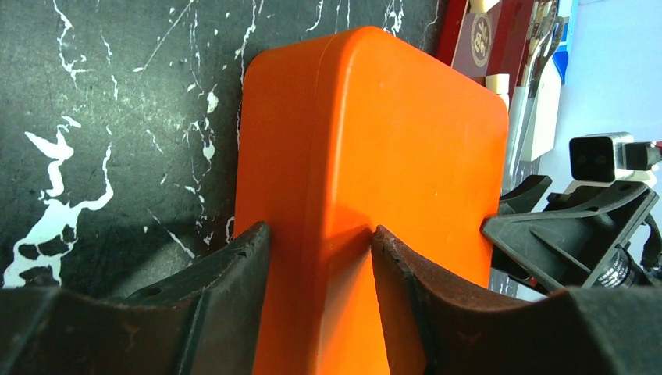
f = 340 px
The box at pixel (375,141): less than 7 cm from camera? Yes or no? No.
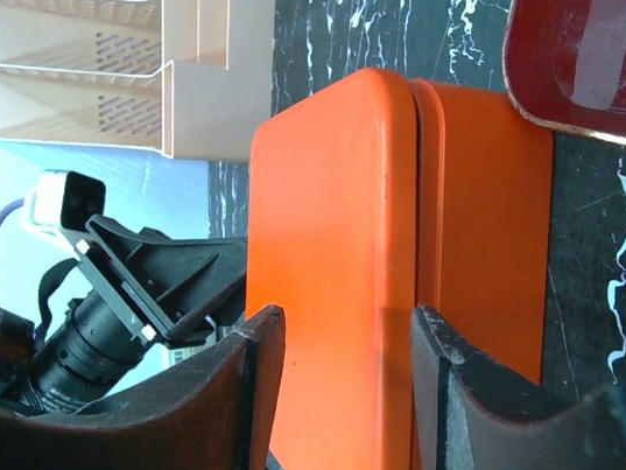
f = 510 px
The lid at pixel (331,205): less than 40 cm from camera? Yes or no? Yes.
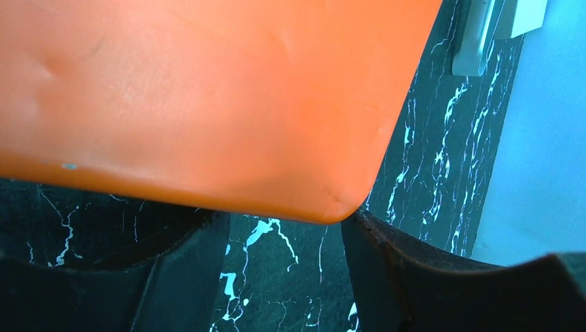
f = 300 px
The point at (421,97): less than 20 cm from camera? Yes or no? No.
